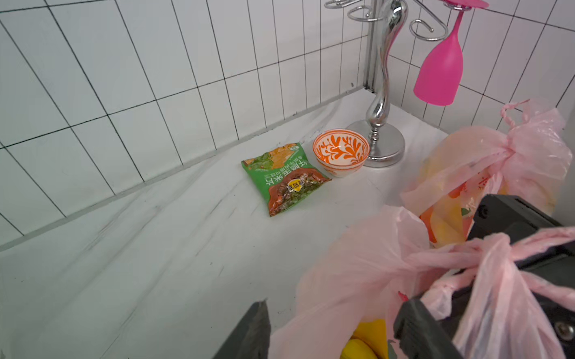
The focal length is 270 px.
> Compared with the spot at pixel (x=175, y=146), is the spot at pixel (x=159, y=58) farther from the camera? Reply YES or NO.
NO.
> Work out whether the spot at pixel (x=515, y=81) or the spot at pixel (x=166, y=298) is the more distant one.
The spot at pixel (x=515, y=81).
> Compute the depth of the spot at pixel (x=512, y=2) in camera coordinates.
About 45.1 centimeters.
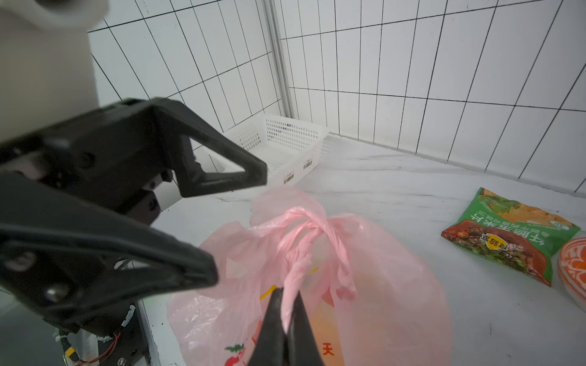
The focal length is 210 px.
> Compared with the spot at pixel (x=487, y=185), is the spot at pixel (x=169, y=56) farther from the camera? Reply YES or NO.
YES.
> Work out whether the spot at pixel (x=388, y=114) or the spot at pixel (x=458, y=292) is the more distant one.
The spot at pixel (x=388, y=114).
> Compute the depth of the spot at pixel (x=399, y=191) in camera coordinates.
About 48.9 centimeters.
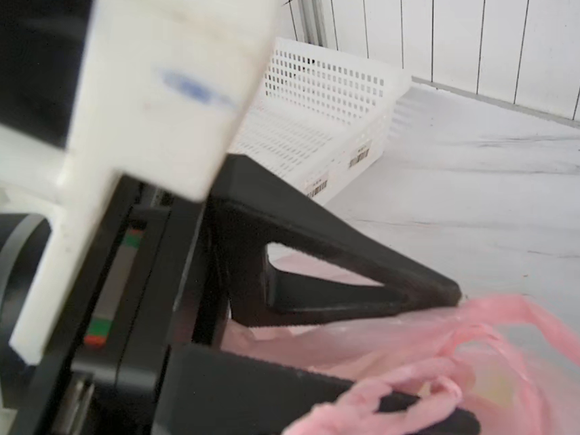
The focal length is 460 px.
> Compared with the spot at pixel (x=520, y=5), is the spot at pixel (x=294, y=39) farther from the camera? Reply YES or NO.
YES.
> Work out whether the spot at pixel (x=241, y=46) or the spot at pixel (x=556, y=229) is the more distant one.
The spot at pixel (x=556, y=229).
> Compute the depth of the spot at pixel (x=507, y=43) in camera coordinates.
About 64.1 centimeters.
